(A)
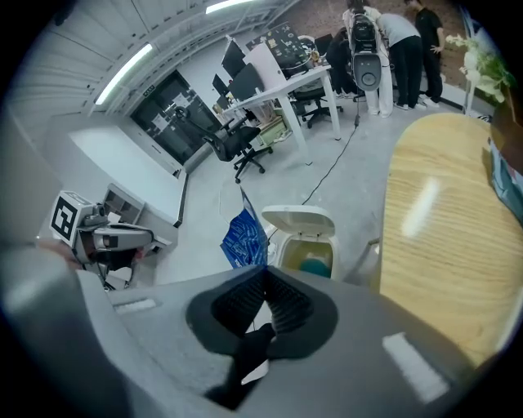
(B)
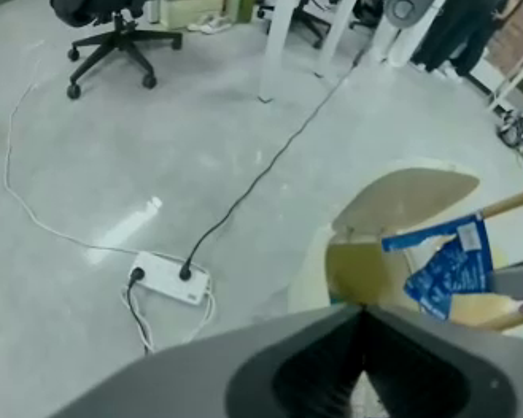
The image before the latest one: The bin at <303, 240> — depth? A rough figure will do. 0.4 meters
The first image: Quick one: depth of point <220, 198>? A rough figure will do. 1.7 meters
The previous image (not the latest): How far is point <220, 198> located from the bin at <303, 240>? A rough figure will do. 1.5 meters
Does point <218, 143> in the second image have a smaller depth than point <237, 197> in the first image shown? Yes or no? yes
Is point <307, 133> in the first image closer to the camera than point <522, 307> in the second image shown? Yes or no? no
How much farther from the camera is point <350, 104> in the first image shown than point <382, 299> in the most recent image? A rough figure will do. 0.9 meters
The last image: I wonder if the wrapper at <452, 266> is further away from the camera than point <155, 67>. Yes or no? no
